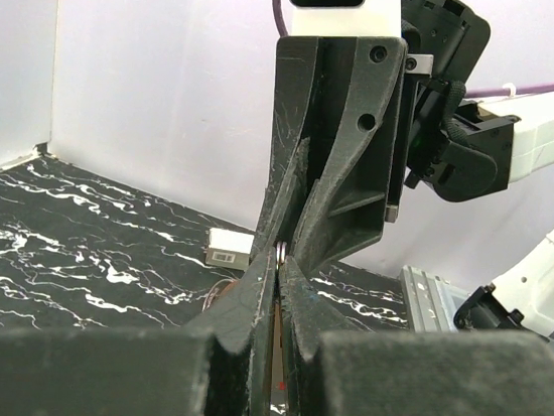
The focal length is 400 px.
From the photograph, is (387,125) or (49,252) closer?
(387,125)

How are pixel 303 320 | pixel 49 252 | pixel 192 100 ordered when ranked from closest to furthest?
pixel 303 320 < pixel 49 252 < pixel 192 100

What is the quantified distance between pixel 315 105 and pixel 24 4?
0.659 metres

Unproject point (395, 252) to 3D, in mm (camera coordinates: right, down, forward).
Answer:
(228, 86, 758)

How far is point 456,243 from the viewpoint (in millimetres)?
729

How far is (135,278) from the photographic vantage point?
0.520m

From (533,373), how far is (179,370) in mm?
29

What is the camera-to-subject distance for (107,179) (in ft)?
2.390

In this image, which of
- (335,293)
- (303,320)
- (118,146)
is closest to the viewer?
(303,320)

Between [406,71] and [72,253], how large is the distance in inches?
19.32

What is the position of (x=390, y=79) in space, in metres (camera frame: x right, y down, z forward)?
(0.051, -0.058, 0.178)

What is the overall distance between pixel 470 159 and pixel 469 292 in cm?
56.2

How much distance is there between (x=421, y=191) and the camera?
0.703 metres

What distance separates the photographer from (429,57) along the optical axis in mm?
192

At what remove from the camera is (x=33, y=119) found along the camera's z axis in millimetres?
732

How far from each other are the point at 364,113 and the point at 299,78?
3.7 cm

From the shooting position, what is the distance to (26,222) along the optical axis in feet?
1.827

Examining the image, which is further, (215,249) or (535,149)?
(215,249)

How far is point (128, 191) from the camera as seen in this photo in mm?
713

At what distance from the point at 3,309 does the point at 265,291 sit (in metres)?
0.435

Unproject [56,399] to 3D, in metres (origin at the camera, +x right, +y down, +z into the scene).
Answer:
(-0.017, 0.015, 0.030)

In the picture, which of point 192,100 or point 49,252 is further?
point 192,100

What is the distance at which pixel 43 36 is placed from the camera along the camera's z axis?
26.90 inches
